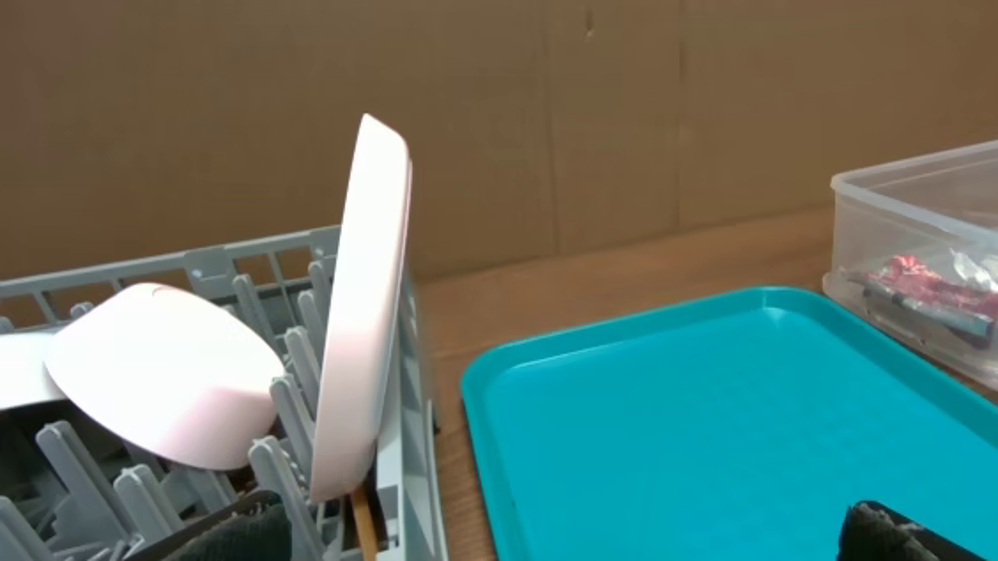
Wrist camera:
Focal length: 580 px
would 20 cm of forward travel leave the gripper short of the white round plate @ (376,218)
Yes or no?
Answer: no
I need to center on the white round plate @ (376,218). Shift left or right?
Answer: left
Measure how far the white round plate @ (376,218) sits above or below the gripper's centerline in the wrist view.
Answer: up 1.4 cm
